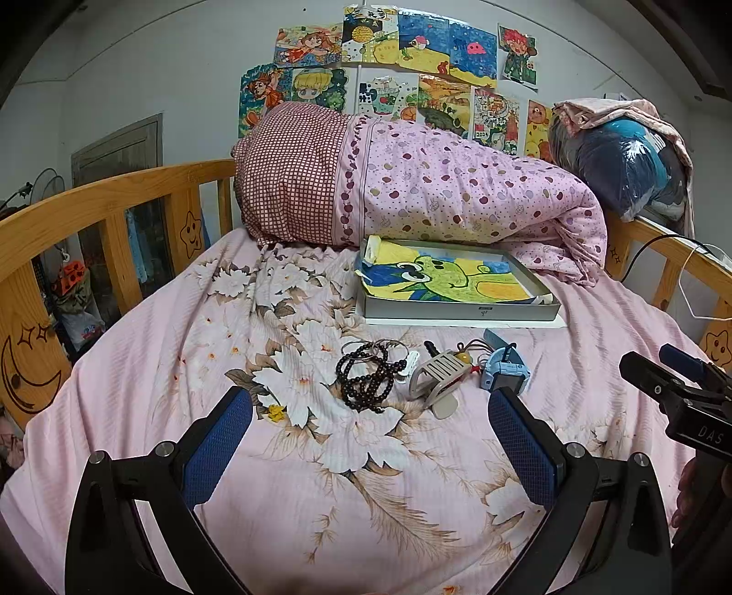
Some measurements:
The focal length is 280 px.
Question: How far off is the point at [578, 161] from whoever took this picture?
(A) 1260 mm
(B) 2719 mm
(C) 584 mm
Answer: (C)

Question: What's the extra depth of the point at [314, 300] beyond the point at [253, 421]?
(A) 184 mm
(B) 109 mm
(C) 524 mm
(D) 311 mm
Answer: (A)

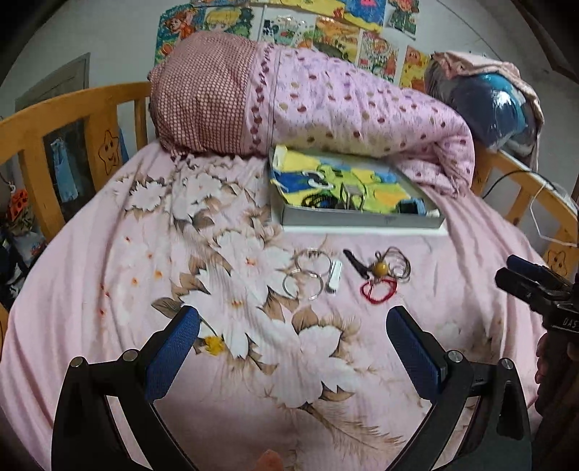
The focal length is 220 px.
Question: How far off is the point at [383, 369] from whoever took this picture?
(A) 330 mm
(B) 171 mm
Answer: (B)

Question: What's the extra depth of the point at [441, 95] beyond the point at [349, 404]?
(A) 450 mm
(B) 721 mm
Answer: (A)

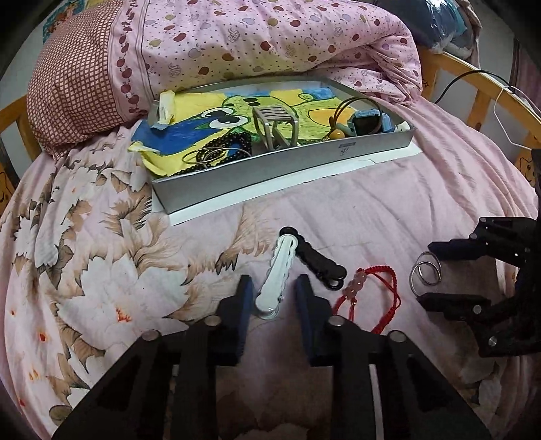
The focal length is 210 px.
Question: How far off is the point at [410, 177] from whoever took this picture?
(A) 198 mm
(B) 109 mm
Answer: (A)

Question: What's the extra depth of the point at [158, 117] beyond the point at [219, 297]?
(A) 130 mm
(B) 64 mm
Answer: (A)

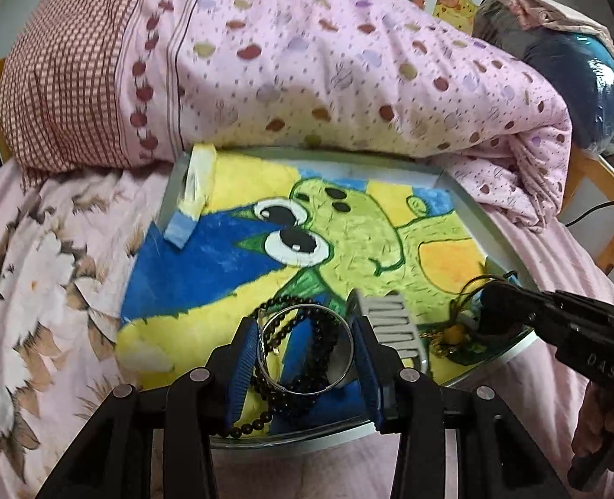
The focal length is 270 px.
Question: How far off is the point at [463, 326] from whoever took this picture?
(A) 367 mm
(B) 178 mm
Answer: (B)

Question: What's the extra depth of the point at [222, 154] beyond the point at [366, 301]?
(A) 221 mm
(B) 481 mm
(C) 102 mm
(D) 47 mm
Answer: (C)

